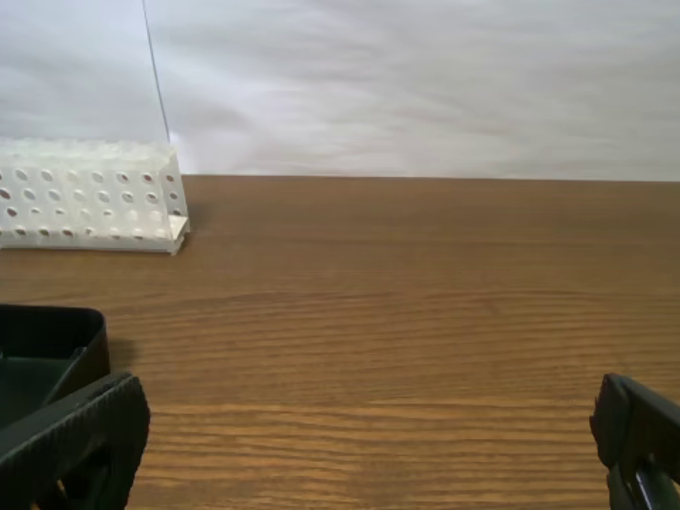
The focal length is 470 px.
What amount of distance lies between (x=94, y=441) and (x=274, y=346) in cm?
27.3

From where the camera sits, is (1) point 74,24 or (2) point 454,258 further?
(1) point 74,24

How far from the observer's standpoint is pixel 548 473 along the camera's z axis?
263 mm

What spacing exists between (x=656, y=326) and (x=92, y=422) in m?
0.42

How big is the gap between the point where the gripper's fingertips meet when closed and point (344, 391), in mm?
228

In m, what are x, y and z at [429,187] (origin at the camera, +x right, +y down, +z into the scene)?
(0.118, -0.088, 0.601)

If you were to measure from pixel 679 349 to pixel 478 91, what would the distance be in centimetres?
36.9

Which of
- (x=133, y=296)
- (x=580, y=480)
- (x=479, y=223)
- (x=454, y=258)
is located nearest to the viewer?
(x=580, y=480)

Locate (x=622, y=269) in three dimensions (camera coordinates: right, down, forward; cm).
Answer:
(28.1, 1.5, 44.2)

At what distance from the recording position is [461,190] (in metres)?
0.60

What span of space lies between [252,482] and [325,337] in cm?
12.5

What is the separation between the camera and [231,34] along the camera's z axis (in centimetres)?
54.2

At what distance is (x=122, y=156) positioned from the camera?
0.44 metres

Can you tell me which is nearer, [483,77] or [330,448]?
[330,448]

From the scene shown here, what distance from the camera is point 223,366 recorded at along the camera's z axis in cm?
33.8

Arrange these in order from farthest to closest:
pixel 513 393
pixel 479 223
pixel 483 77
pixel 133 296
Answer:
pixel 483 77 → pixel 479 223 → pixel 133 296 → pixel 513 393

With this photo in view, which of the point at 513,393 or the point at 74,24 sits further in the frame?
the point at 74,24

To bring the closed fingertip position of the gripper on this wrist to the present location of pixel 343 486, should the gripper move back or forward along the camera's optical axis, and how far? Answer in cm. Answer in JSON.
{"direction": "forward", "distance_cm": 16.0}

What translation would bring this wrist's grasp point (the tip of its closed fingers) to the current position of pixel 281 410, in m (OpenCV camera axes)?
(-0.045, 0.070, 0.206)

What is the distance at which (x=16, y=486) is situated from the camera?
0.07 meters

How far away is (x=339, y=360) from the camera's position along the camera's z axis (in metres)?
0.34

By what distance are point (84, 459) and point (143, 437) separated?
20 millimetres

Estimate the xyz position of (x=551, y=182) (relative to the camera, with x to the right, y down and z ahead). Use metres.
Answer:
(0.293, -0.101, 0.623)

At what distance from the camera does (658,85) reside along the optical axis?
1.834 feet

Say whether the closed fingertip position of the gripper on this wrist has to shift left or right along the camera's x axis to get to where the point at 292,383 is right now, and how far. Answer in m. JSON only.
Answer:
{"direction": "left", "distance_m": 0.039}

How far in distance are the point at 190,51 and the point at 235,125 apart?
9.5 cm

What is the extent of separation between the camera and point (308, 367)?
33.6 cm
